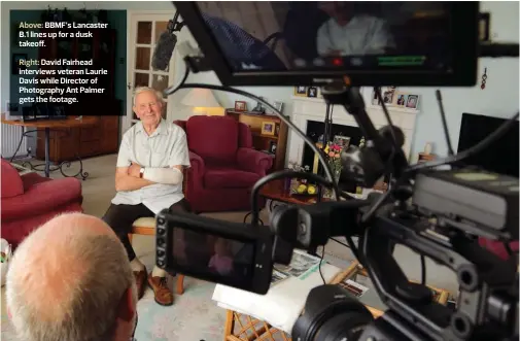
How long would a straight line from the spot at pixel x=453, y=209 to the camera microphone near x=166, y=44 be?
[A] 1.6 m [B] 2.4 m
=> [A] 1.6 m
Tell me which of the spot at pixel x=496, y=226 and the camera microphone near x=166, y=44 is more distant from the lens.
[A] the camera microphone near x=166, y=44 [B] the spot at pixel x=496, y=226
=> [A] the camera microphone near x=166, y=44
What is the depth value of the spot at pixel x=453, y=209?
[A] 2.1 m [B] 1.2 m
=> [A] 2.1 m
